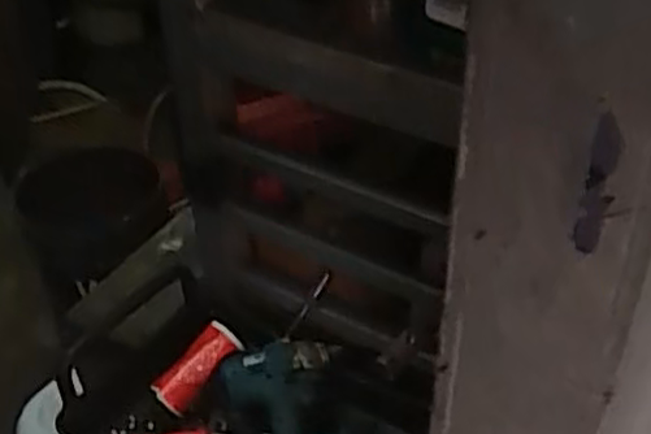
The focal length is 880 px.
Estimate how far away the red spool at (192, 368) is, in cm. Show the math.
Opposite edges: (231, 331), (162, 404)
Actual size: about 12.7 cm
Size in pixels = sqrt((231 - 162)^2 + (404 - 331)^2) = 100 px
Depth = focal length * actual size / size in pixels = 880 * 12.7 / 100 = 111.8 cm
